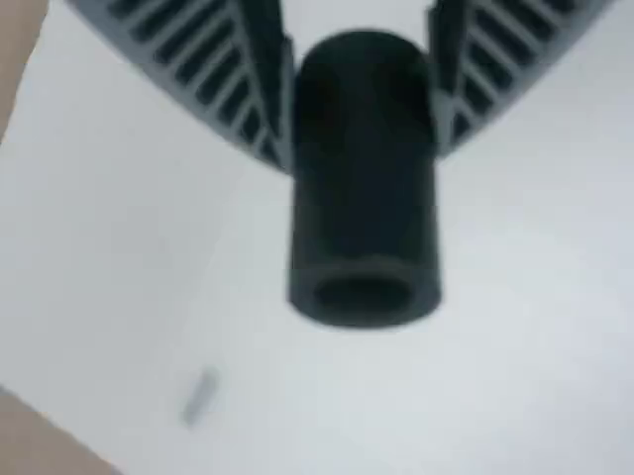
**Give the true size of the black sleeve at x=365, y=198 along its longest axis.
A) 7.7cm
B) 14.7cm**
A

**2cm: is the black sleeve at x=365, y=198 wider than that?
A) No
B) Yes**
B

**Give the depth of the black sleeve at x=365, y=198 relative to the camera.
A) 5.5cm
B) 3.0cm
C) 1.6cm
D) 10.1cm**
D

